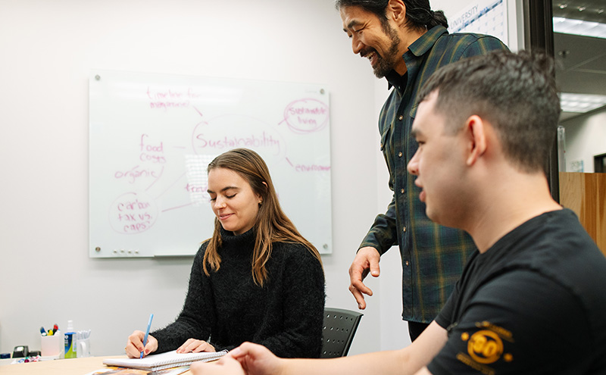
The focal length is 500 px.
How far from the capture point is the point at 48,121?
111 inches

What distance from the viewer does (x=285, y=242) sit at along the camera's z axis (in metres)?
1.79

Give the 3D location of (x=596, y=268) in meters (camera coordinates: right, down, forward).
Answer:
(0.33, 0.09, 0.57)

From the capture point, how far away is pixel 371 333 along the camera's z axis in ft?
10.9

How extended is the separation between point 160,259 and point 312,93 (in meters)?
1.43

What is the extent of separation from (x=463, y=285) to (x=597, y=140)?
1.93 metres

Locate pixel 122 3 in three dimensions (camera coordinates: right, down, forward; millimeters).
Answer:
(-1094, -1115, 3002)

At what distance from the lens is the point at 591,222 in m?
2.12

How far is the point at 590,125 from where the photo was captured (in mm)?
2439

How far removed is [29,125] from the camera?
280cm

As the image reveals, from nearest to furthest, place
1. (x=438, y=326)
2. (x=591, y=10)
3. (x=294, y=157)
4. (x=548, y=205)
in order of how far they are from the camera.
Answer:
(x=548, y=205) < (x=438, y=326) < (x=591, y=10) < (x=294, y=157)

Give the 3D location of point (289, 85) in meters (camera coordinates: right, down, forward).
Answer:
(-0.09, -0.67, 3.23)

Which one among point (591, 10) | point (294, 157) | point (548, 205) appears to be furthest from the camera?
point (294, 157)

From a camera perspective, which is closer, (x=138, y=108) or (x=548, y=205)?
(x=548, y=205)

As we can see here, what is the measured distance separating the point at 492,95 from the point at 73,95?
2754 millimetres

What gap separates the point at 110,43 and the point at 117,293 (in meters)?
1.48

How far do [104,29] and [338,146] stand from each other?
63.8 inches

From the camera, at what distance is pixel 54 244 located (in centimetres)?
278

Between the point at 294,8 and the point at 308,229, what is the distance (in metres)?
1.48

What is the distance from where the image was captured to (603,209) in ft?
7.04

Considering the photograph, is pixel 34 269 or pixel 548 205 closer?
pixel 548 205

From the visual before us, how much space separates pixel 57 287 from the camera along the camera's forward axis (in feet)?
9.04

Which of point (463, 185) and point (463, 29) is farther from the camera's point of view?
point (463, 29)
